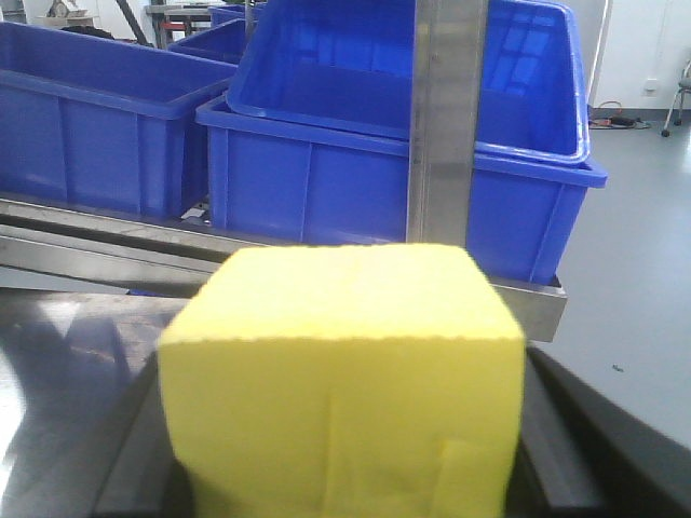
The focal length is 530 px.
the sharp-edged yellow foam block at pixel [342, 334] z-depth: 7.5 cm
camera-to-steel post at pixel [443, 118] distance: 51.4 cm
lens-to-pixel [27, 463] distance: 39.4 cm
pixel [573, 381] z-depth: 9.6 cm
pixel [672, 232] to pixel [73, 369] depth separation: 206.6 cm
